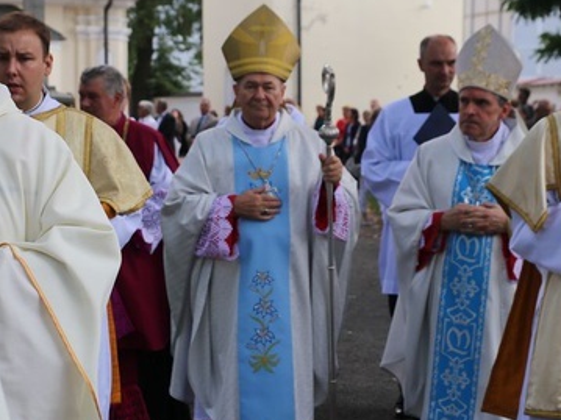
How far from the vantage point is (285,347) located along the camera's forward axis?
619 centimetres

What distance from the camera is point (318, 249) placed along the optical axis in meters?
6.37

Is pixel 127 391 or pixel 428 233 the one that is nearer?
pixel 428 233

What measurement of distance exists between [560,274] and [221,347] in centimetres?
198

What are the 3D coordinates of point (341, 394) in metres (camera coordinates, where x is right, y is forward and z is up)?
(0.39, 8.48, -1.18)

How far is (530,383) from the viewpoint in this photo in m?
4.89

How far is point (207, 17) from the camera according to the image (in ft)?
127

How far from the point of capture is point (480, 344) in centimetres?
602

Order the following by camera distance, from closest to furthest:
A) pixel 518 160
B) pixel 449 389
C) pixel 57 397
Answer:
pixel 57 397
pixel 518 160
pixel 449 389

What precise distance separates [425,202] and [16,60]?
2019 mm

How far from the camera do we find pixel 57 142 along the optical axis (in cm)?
369

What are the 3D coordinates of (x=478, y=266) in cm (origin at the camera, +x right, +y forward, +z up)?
(90, 604, -26)

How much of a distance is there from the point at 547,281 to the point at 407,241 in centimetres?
131

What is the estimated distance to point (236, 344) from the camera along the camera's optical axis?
6.20 m

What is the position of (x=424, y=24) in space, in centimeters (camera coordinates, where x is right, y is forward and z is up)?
(388, 3589, 502)

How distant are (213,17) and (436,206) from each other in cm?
3261

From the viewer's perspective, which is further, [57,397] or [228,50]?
[228,50]

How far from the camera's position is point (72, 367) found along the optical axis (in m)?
3.42

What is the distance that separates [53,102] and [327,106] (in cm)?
148

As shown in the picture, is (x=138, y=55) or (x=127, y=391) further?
(x=138, y=55)

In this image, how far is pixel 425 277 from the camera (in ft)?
20.3

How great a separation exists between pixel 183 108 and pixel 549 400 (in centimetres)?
3652

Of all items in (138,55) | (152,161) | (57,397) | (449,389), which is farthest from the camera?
(138,55)
